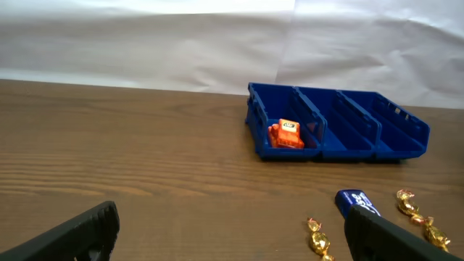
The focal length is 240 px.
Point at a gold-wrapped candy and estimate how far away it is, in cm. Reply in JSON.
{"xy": [320, 243], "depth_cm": 26.8}
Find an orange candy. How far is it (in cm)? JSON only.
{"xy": [283, 131], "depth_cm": 39.8}
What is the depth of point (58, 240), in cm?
7.0
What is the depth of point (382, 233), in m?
0.071
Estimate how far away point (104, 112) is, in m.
0.477
